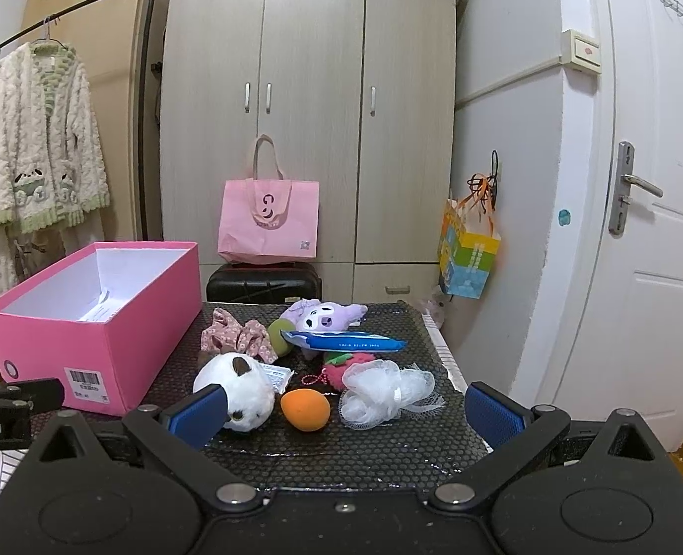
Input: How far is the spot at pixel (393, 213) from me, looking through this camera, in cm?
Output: 131.7cm, roughly.
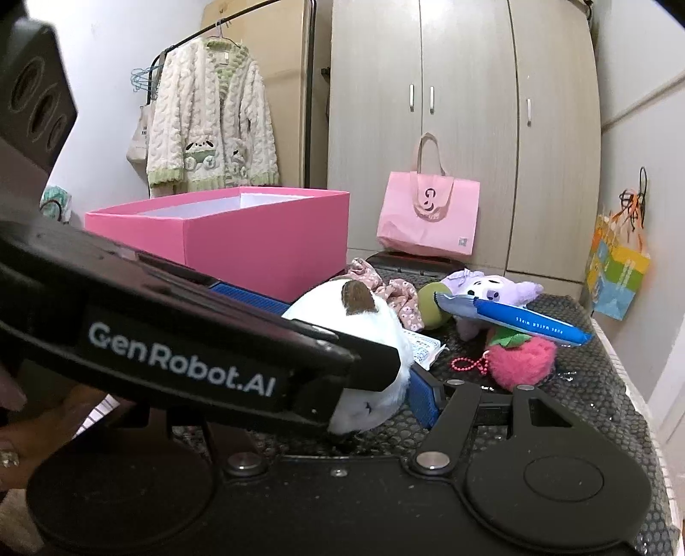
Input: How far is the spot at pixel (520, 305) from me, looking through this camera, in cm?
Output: 29.0cm, roughly.
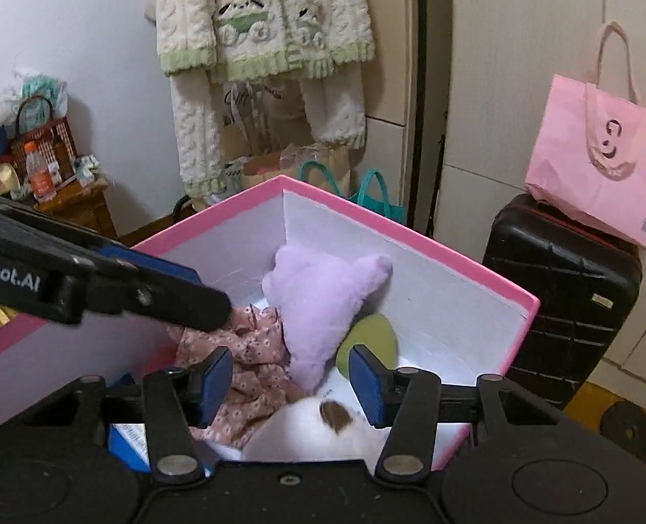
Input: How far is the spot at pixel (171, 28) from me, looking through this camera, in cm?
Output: 64.7cm, roughly.
